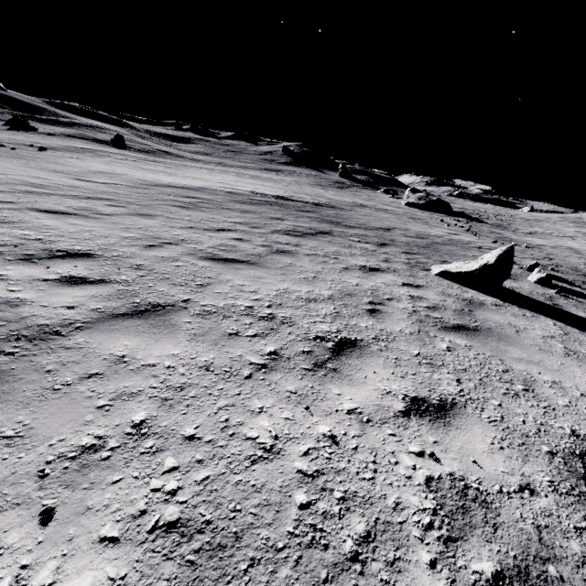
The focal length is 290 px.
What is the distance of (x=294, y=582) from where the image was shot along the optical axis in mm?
1234

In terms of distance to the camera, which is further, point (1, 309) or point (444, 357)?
point (444, 357)

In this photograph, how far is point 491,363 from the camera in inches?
141

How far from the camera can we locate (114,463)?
1576 millimetres

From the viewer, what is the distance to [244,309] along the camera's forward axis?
3.70m

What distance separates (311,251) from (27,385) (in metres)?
6.27

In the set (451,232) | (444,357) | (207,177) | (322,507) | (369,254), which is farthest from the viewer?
(207,177)

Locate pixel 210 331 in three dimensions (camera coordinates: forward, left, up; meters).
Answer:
(3.05, 0.86, -0.40)

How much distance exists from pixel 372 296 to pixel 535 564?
3.84m

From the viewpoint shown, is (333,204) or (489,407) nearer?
(489,407)

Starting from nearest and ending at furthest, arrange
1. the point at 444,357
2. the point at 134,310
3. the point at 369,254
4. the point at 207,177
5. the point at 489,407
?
the point at 489,407, the point at 134,310, the point at 444,357, the point at 369,254, the point at 207,177

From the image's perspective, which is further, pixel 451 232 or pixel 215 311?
pixel 451 232

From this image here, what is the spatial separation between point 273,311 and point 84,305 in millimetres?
2060

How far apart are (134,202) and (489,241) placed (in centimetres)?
1859

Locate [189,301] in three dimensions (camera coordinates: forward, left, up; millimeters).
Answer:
(3613, 1282, -107)

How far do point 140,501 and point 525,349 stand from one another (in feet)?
16.1

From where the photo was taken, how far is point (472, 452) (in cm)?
214

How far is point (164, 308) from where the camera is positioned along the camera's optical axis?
132 inches

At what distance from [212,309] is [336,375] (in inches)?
66.1

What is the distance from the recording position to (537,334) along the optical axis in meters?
4.86

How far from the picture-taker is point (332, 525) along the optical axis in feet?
4.86

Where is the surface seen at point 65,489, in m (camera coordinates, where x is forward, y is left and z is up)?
(1.41, 1.10, -0.95)

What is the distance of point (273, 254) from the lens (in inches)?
259
